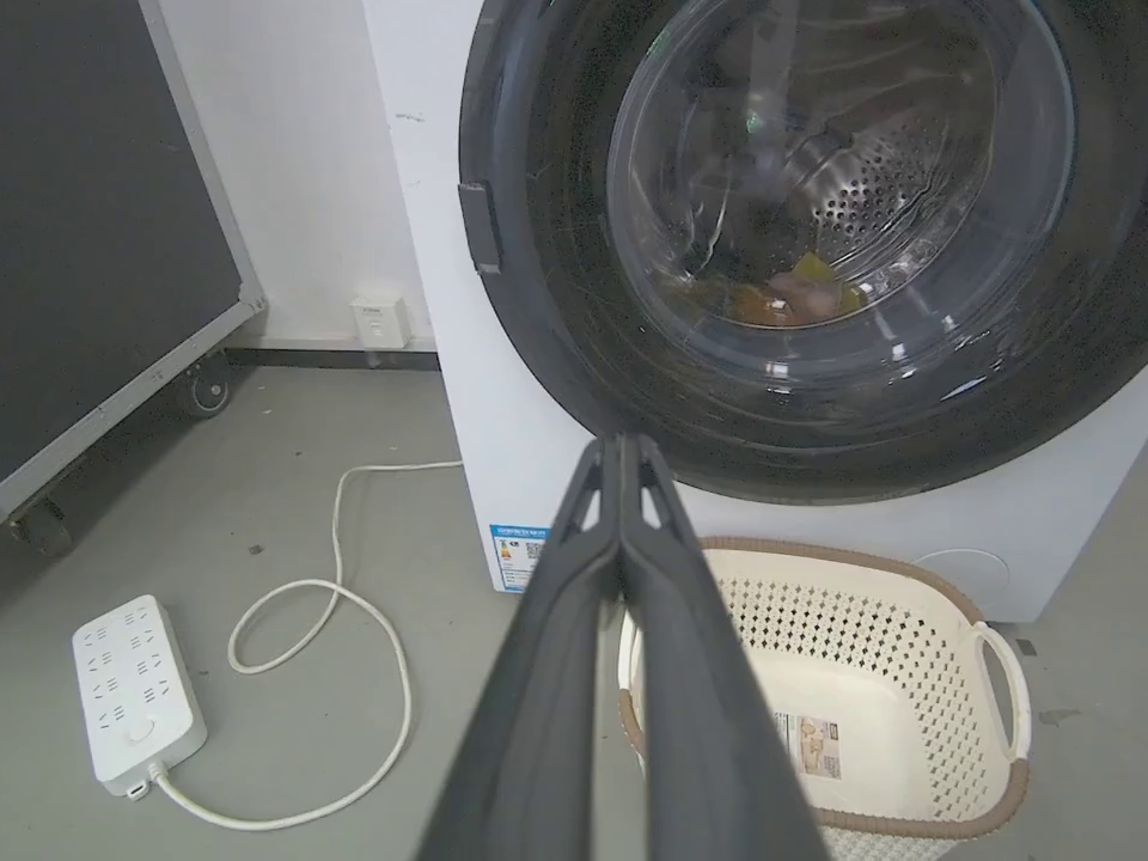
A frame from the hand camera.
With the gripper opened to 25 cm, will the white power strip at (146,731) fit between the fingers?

yes

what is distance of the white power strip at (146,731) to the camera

around 57.1 cm

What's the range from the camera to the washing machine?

around 45.3 cm

